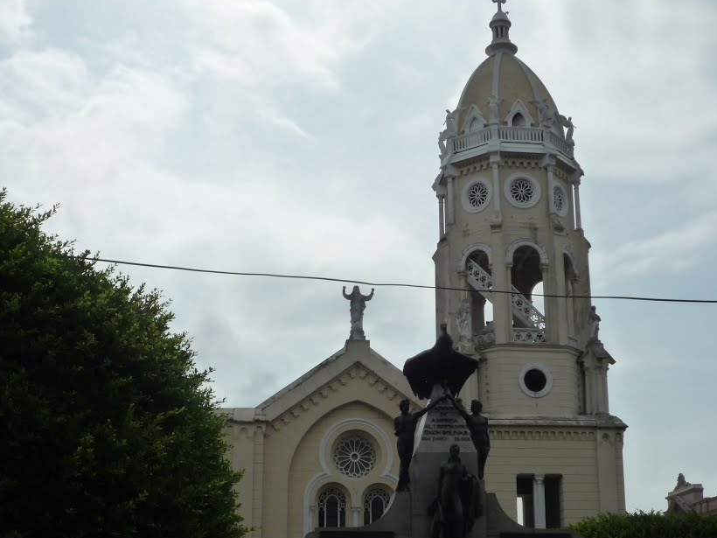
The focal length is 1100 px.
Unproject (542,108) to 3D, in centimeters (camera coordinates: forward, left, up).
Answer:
(4931, -823, 715)

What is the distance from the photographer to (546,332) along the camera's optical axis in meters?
46.9

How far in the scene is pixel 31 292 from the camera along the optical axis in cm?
1892

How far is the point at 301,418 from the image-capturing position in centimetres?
4407

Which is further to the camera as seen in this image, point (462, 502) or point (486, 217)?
point (486, 217)

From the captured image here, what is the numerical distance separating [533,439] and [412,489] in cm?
2622

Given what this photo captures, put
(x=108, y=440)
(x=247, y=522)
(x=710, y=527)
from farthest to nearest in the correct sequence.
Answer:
1. (x=247, y=522)
2. (x=710, y=527)
3. (x=108, y=440)

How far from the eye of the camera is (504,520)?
775 inches

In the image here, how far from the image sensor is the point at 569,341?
153ft

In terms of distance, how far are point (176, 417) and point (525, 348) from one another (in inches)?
1057

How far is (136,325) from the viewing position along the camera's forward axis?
20605mm

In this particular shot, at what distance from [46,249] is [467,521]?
29.9ft

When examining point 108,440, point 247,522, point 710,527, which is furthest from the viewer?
point 247,522

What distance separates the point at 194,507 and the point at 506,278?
27166 millimetres

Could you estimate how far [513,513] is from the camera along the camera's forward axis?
1708 inches

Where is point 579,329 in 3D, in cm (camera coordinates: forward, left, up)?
(4851, -974, -266)

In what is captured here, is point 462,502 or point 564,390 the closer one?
point 462,502

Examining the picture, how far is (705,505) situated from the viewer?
2604 inches

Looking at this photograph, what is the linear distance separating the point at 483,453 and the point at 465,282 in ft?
90.6

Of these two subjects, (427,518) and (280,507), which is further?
(280,507)

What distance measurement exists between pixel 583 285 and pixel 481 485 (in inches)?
1201

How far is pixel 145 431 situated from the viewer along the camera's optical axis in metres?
19.4

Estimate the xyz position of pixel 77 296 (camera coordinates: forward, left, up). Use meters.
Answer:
(19.85, 5.07, -0.49)
